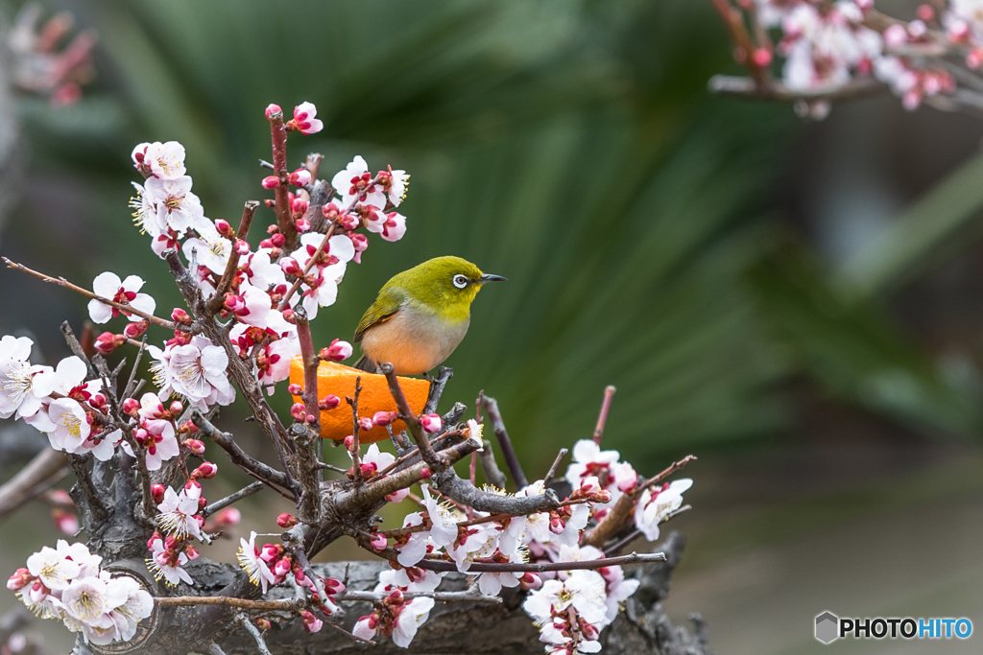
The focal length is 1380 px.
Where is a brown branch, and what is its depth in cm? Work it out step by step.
Pixel: (528, 566)
Edges: (376, 554), (665, 560)
Size in the image = √((665 - 376)² + (560 - 554)²) = 289 px
Actual size ≈ 13.3 cm
Depth = focal length · actual size / size in the image = 1380 · 13.3 / 289 = 63.5 cm
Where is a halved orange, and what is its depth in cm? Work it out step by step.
Pixel: (367, 398)
Edges: (291, 383), (422, 409)
Size in the image = √((422 - 291)² + (409 - 383)²) = 134 px
Actual size ≈ 6.1 cm
Depth = focal length · actual size / size in the image = 1380 · 6.1 / 134 = 62.8 cm
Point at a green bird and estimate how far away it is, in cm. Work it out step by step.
Pixel: (419, 315)
Edges: (359, 368), (475, 267)
Size in the image = √((475 - 359)² + (368 - 267)²) = 154 px
Actual size ≈ 7.3 cm
Depth = focal length · actual size / size in the image = 1380 · 7.3 / 154 = 65.4 cm
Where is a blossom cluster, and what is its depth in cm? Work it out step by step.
Pixel: (82, 594)
Edges: (17, 569), (142, 619)
Size in the image = √((142 - 17)² + (619 - 569)²) = 135 px
Actual size ≈ 5.7 cm
Depth = focal length · actual size / size in the image = 1380 · 5.7 / 135 = 58.3 cm
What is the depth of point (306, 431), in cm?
58.9
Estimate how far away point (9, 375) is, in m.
0.585
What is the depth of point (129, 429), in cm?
59.3
